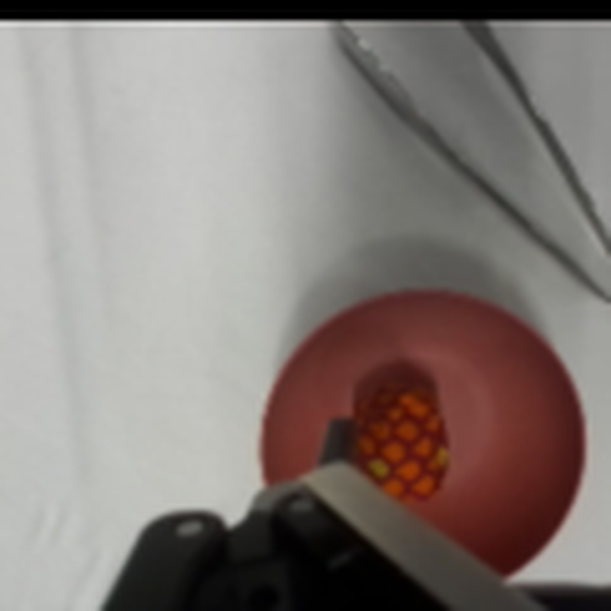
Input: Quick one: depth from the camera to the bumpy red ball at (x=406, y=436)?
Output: around 32.7 cm
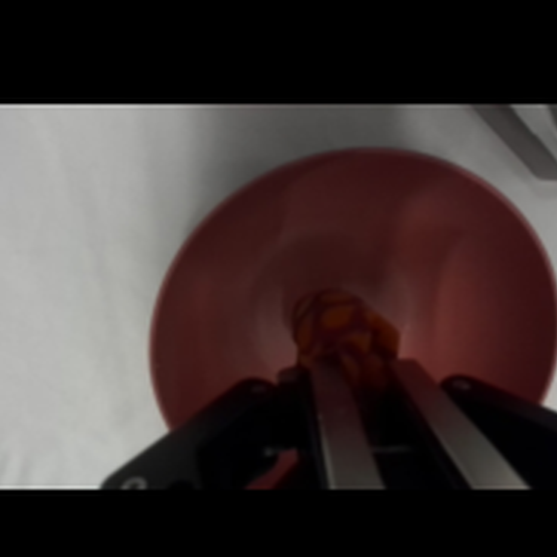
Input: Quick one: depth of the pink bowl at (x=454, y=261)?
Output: around 19.1 cm
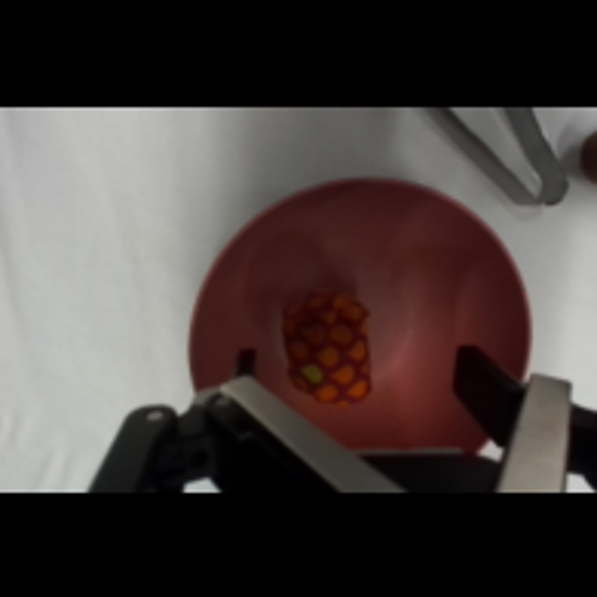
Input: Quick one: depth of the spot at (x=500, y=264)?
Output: around 19.2 cm
